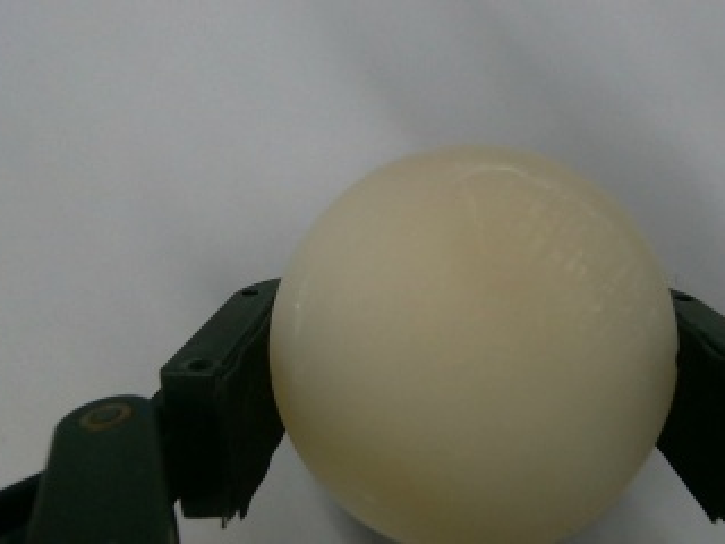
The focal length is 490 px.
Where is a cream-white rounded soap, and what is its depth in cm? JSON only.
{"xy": [474, 329], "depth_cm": 6.7}
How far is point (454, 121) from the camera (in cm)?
12.6
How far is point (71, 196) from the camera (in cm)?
12.6
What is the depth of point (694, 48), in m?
0.125
